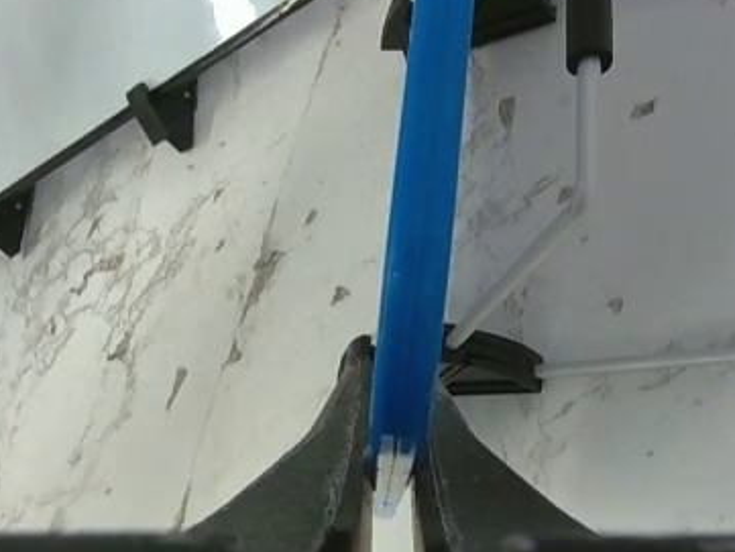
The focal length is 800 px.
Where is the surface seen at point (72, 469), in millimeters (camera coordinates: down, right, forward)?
(96, -146, 399)

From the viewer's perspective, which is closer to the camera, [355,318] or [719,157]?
[719,157]

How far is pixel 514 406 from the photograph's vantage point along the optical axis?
27.0 centimetres

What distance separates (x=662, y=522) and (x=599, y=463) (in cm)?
2.7

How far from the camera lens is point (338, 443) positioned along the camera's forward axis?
10.7cm

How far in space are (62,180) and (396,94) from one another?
25.0cm

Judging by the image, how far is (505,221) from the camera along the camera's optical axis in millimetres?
297

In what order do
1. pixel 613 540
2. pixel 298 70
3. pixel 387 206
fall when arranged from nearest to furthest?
pixel 613 540 → pixel 387 206 → pixel 298 70

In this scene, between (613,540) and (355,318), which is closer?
(613,540)

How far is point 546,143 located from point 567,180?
0.063 feet

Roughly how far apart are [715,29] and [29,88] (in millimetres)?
359

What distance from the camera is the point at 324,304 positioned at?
33.8 cm

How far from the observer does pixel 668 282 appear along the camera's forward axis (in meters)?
0.253

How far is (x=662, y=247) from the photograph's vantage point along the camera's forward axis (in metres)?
0.258

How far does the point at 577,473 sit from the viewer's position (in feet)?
0.818

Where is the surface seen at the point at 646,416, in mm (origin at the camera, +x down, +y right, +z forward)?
(44, 87, 242)

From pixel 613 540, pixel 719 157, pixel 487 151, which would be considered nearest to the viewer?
pixel 613 540

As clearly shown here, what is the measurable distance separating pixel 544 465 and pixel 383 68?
197mm

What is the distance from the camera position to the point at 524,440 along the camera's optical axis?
0.865 feet

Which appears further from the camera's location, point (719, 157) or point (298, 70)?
point (298, 70)

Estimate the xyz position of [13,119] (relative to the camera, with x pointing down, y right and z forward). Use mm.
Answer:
(-89, -201, 460)

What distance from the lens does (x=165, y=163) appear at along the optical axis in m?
0.440

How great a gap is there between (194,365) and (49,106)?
182 mm
